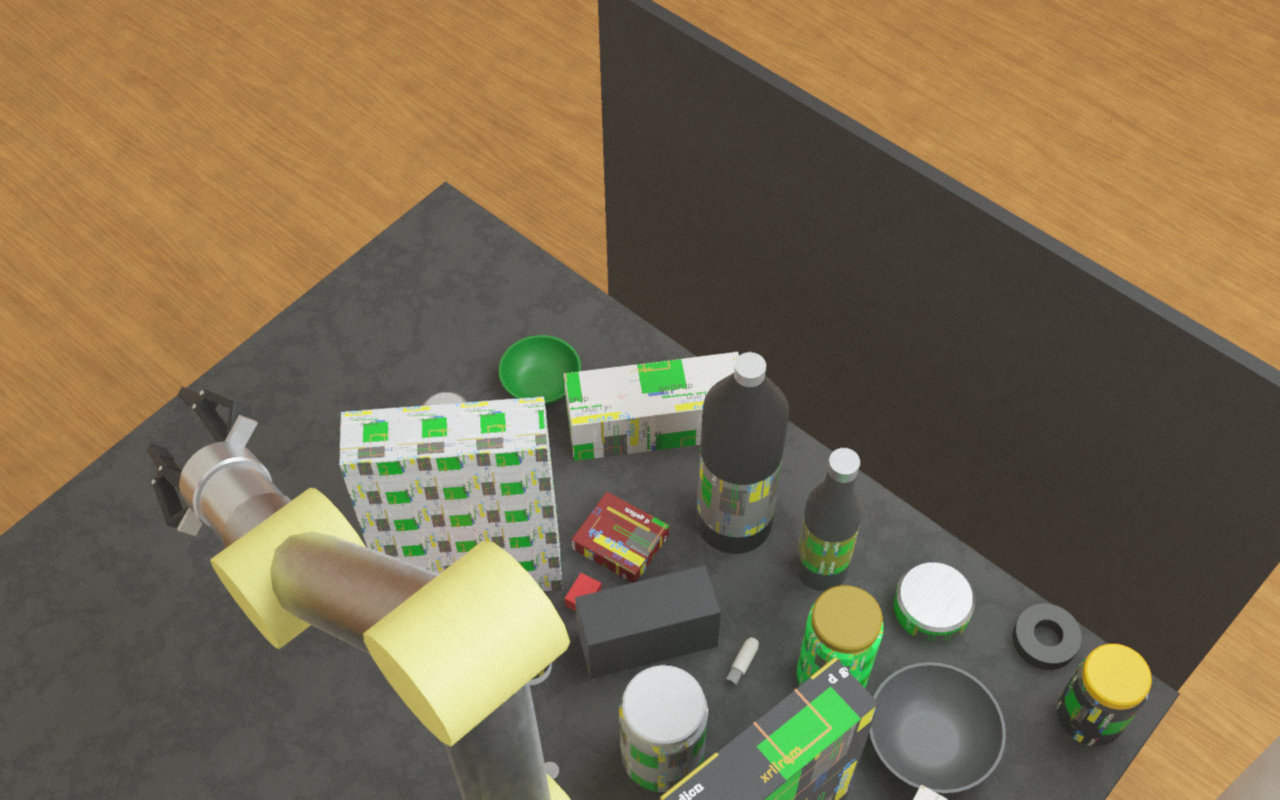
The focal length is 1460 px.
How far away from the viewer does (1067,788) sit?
4.926 feet

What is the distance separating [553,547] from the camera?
1543 mm

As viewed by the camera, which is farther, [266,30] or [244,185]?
[266,30]

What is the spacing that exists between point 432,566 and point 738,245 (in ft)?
2.76

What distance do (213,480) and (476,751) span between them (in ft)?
1.31

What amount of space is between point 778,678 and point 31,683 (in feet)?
2.64

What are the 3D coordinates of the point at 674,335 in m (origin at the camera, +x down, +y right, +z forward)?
(-0.111, 0.060, 2.514)

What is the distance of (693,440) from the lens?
172.2 centimetres

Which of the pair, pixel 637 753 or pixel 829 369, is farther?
pixel 829 369

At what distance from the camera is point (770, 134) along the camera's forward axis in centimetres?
195.7

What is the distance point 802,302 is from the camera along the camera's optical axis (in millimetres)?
2172

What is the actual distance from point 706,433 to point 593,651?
0.26 meters

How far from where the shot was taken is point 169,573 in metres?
1.64

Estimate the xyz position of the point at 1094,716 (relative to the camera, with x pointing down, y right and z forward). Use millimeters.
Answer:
(318, 457, 1466)

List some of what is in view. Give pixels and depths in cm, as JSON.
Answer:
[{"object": "jar", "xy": [841, 633], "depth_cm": 143.1}, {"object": "plug", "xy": [742, 661], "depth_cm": 156.4}]

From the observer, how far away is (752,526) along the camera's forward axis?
160.4 cm

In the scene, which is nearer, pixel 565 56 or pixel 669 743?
pixel 669 743

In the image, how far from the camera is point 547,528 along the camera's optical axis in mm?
1507
